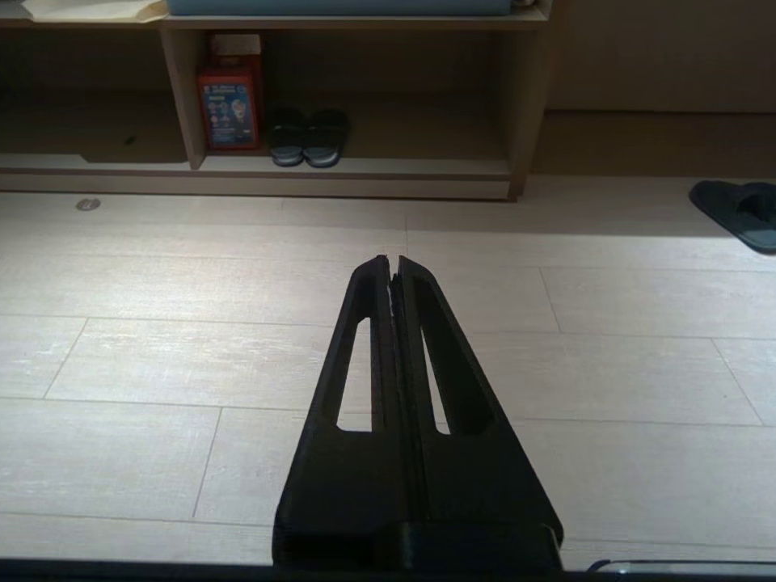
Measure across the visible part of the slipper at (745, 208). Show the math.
Actual size ≈ 11.7 cm
Edges: (730, 231), (759, 190)
Size in the image = √((759 - 730)² + (231 - 190)²) = 50 px
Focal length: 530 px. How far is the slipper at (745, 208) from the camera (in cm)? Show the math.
Distance = focal length × actual size / size in the image = 530 × 11.7 / 50 = 124.0 cm
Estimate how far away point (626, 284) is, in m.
1.10
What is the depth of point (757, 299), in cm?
106.2
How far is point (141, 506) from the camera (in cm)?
75.9
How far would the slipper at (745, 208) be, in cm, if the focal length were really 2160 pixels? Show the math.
Distance = focal length × actual size / size in the image = 2160 × 11.7 / 50 = 505.4 cm
